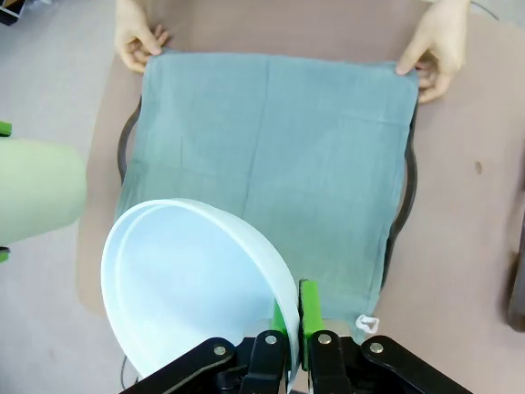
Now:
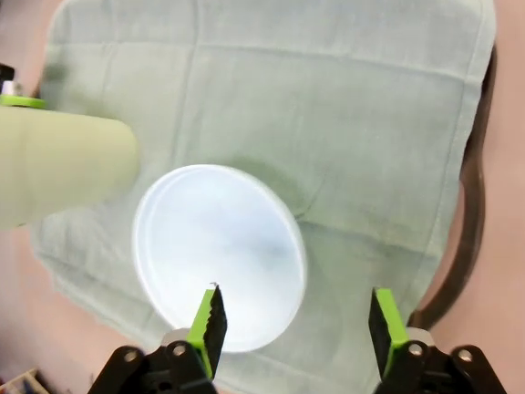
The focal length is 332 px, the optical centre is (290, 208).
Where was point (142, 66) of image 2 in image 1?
[227, 106]
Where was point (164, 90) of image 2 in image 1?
[244, 121]
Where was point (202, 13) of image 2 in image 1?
[270, 79]
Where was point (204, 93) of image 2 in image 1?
[272, 123]
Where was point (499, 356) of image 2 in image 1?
[445, 255]
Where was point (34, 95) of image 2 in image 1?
[131, 118]
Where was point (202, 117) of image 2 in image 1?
[271, 135]
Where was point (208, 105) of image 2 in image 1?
[274, 129]
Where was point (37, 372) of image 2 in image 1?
out of view
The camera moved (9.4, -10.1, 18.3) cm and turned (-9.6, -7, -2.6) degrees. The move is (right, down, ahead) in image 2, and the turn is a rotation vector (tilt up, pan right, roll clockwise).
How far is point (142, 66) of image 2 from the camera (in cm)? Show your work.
Match in image 1: (227, 106)
Lens distortion: too large to triangulate
Depth by eye ≈ 23.6 cm
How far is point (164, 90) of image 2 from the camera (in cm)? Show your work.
Match in image 1: (244, 121)
Lens distortion: too large to triangulate
Depth by eye ≈ 23.2 cm
